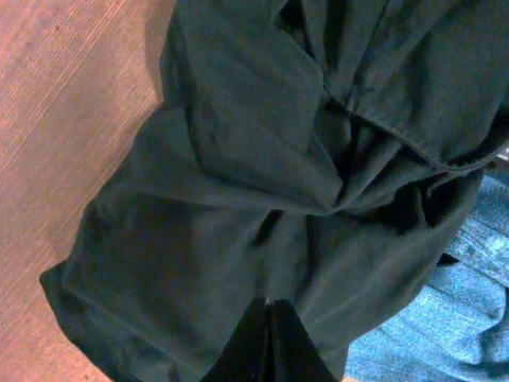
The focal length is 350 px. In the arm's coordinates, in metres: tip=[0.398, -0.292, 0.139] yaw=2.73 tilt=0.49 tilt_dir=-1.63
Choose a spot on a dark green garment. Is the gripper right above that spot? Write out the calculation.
Dark green garment: pixel (290, 190)
Spot straight below the gripper: (300, 261)
Offset right in the image ≈ -0.004 m
Offset up in the image ≈ 0.036 m
Image right, in the arm's axes = (cos(yaw), sin(yaw)) = (cos(2.73), sin(2.73)) = (-0.916, 0.400)
Image up, in the arm's axes = (-sin(yaw), cos(yaw)) = (-0.400, -0.916)
Move = offset right · image right + offset up · image up = -0.004 · (-0.916, 0.400) + 0.036 · (-0.400, -0.916) = (-0.011, -0.035) m
Target = tip + move = (0.398, -0.292) + (-0.011, -0.035) = (0.387, -0.327) m
Distance to move = √((-0.011)² + (-0.035)²) = 0.037 m
Lined up (within 0.02 m)? 0.037 ≥ 0.02, so no
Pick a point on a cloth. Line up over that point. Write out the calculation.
Cloth: pixel (502, 322)
Spot straight below the gripper: (300, 261)
Offset right in the image ≈ 0.115 m
Offset up in the image ≈ -0.039 m
Image right, in the arm's axes = (cos(yaw), sin(yaw)) = (cos(2.73), sin(2.73)) = (-0.916, 0.400)
Image up, in the arm's axes = (-sin(yaw), cos(yaw)) = (-0.400, -0.916)
Move = offset right · image right + offset up · image up = 0.115 · (-0.916, 0.400) + (-0.039) · (-0.400, -0.916) = (-0.090, 0.082) m
Target = tip + move = (0.398, -0.292) + (-0.090, 0.082) = (0.308, -0.210) m
Distance to move = √((-0.090)² + 0.082²) = 0.122 m
Lined up to begin with (within 0.02 m)? 0.122 ≥ 0.02, so no
